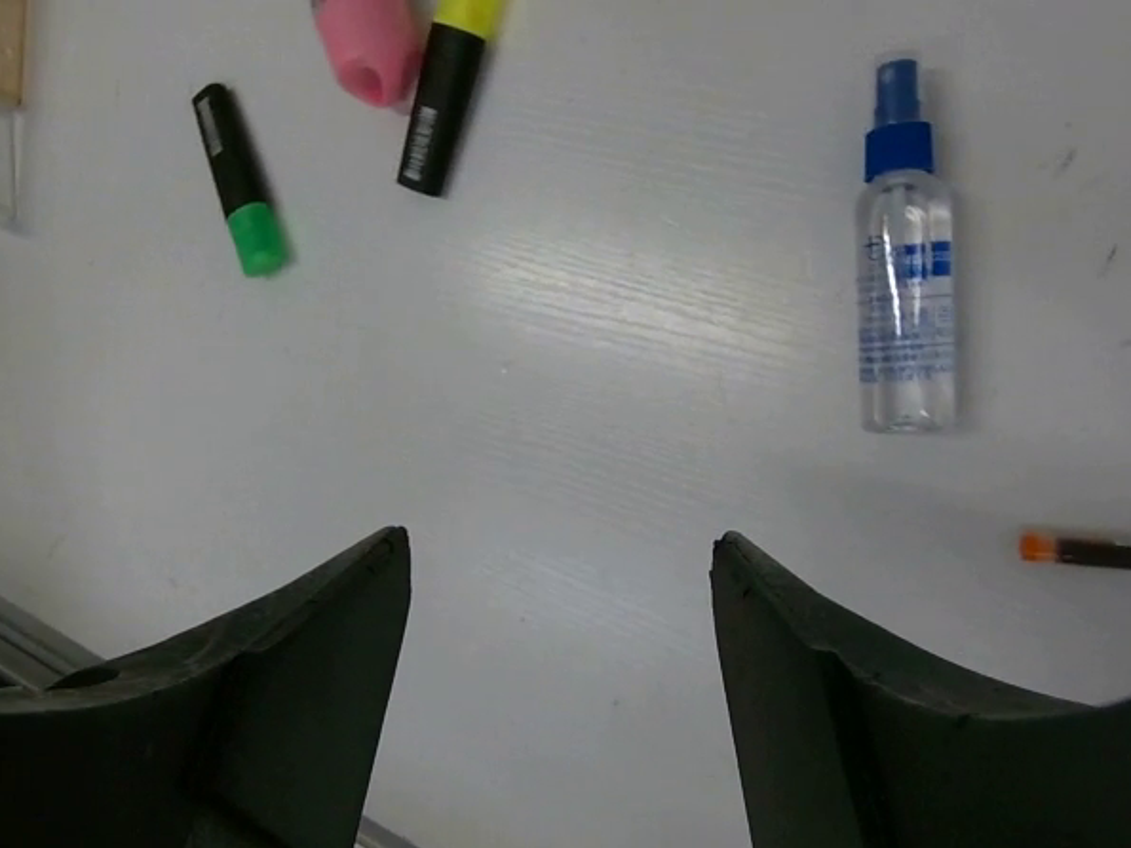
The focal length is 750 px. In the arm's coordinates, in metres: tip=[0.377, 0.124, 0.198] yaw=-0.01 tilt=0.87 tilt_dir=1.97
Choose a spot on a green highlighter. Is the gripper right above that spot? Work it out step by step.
Green highlighter: at (240, 181)
Where the gripper would land: (758, 461)
Error right in the image ≈ -0.272 m
Error up in the image ≈ 0.137 m
Image right, in the arm's axes = (cos(yaw), sin(yaw)) = (cos(-0.01), sin(-0.01)) = (1.000, -0.010)
Image up, in the arm's axes = (-sin(yaw), cos(yaw)) = (0.010, 1.000)
Move = error right × image right + error up × image up = -0.272 × (1.000, -0.010) + 0.137 × (0.010, 1.000) = (-0.271, 0.140) m
Target = tip + move = (0.377, 0.124) + (-0.271, 0.140) = (0.106, 0.264) m
Distance to move = √((-0.271)² + 0.140²) = 0.305 m
Lined up (within 0.02 m)? 0.305 ≥ 0.02, so no
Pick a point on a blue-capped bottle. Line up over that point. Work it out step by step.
Blue-capped bottle: at (907, 288)
Where the gripper would land: (758, 461)
Error right in the image ≈ 0.055 m
Error up in the image ≈ 0.066 m
Image right, in the arm's axes = (cos(yaw), sin(yaw)) = (cos(-0.01), sin(-0.01)) = (1.000, -0.010)
Image up, in the arm's axes = (-sin(yaw), cos(yaw)) = (0.010, 1.000)
Move = error right × image right + error up × image up = 0.055 × (1.000, -0.010) + 0.066 × (0.010, 1.000) = (0.056, 0.065) m
Target = tip + move = (0.377, 0.124) + (0.056, 0.065) = (0.433, 0.189) m
Distance to move = √(0.056² + 0.065²) = 0.086 m
Lined up already (within 0.02 m)? 0.086 ≥ 0.02, so no
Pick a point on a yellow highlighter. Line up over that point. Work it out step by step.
Yellow highlighter: at (443, 105)
Where the gripper would land: (758, 461)
Error right in the image ≈ -0.142 m
Error up in the image ≈ 0.157 m
Image right, in the arm's axes = (cos(yaw), sin(yaw)) = (cos(-0.01), sin(-0.01)) = (1.000, -0.010)
Image up, in the arm's axes = (-sin(yaw), cos(yaw)) = (0.010, 1.000)
Move = error right × image right + error up × image up = -0.142 × (1.000, -0.010) + 0.157 × (0.010, 1.000) = (-0.140, 0.158) m
Target = tip + move = (0.377, 0.124) + (-0.140, 0.158) = (0.237, 0.282) m
Distance to move = √((-0.140)² + 0.158²) = 0.211 m
Lined up already (within 0.02 m)? 0.211 ≥ 0.02, so no
